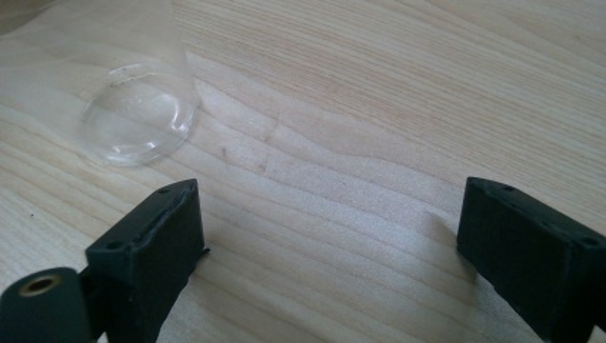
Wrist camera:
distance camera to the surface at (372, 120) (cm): 12
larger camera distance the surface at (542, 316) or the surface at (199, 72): surface at (199, 72)
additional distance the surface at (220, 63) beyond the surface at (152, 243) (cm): 8
